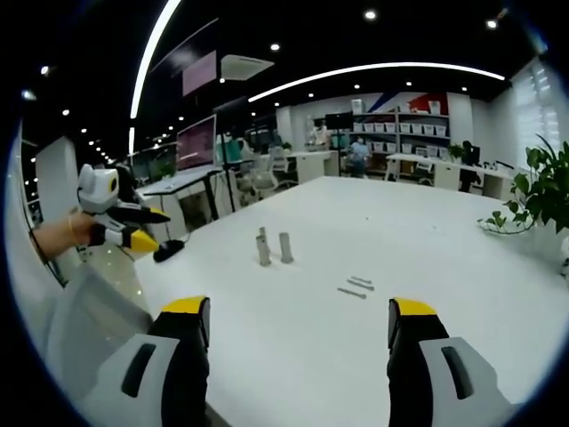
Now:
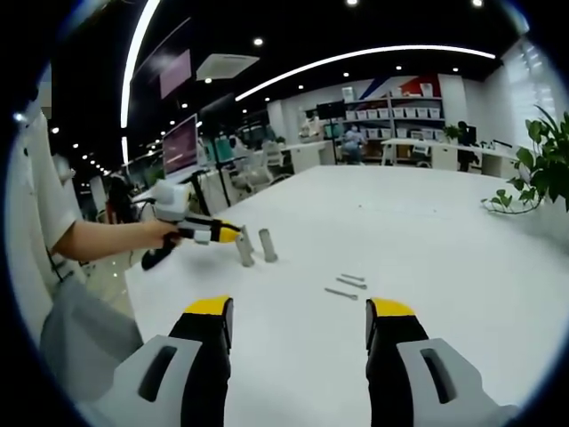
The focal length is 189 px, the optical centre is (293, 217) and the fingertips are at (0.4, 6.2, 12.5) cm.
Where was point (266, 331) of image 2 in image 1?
[285, 323]
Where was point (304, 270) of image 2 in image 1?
[318, 272]
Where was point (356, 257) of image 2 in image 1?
[363, 263]
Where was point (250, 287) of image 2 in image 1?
[267, 285]
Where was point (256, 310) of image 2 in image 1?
[275, 305]
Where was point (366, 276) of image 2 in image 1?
[372, 279]
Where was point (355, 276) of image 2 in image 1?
[363, 279]
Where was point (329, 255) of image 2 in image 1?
[340, 260]
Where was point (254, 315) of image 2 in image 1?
[272, 310]
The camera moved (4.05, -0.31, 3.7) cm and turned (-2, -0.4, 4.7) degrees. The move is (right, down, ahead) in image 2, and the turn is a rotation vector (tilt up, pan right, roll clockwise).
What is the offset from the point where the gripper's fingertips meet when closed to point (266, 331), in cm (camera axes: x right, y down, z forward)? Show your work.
Match in image 1: (285, 323)
Lens distortion: too large to triangulate
Depth by eye ≈ 21.6 cm
Right of the camera ≈ -3.7 cm
Down from the camera ≈ 15.1 cm
Offset = (right, down, depth) − fingertips = (-3.7, 15.1, 21.6) − (0.4, 6.2, 12.5) = (-4.1, 8.9, 9.1) cm
Would the fingertips close on that exact spot? no
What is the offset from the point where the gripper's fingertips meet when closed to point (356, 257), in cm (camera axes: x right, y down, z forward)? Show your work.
Match in image 1: (363, 263)
Lens distortion: too large to triangulate
Depth by eye ≈ 32.5 cm
Right of the camera ≈ 11.3 cm
Down from the camera ≈ 7.3 cm
Offset = (right, down, depth) − fingertips = (11.3, 7.3, 32.5) − (0.4, 6.2, 12.5) = (10.9, 1.1, 20.0) cm
Would the fingertips close on that exact spot? no
